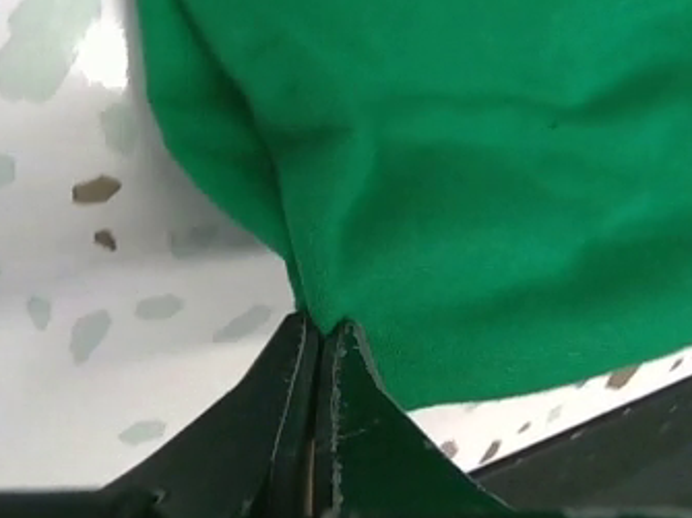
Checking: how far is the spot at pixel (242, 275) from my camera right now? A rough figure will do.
About 206 millimeters.
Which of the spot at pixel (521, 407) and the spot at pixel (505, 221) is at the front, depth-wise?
The spot at pixel (505, 221).
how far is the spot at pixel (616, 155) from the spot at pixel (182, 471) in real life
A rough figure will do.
About 166 millimeters.
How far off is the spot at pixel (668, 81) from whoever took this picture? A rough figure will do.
About 223 millimeters.
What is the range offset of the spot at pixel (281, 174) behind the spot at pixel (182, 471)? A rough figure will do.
About 92 millimeters.
